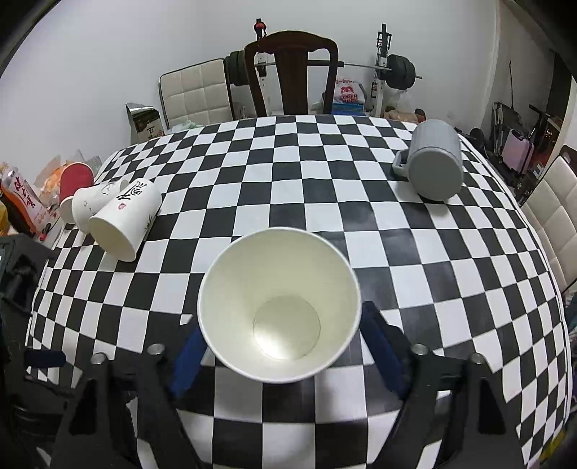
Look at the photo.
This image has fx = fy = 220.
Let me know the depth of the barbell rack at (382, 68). 127.7 cm
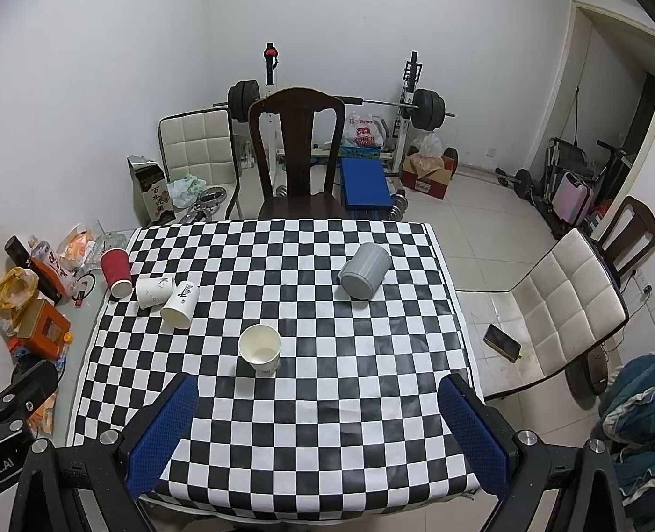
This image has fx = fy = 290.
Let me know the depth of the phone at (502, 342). 91.9 cm
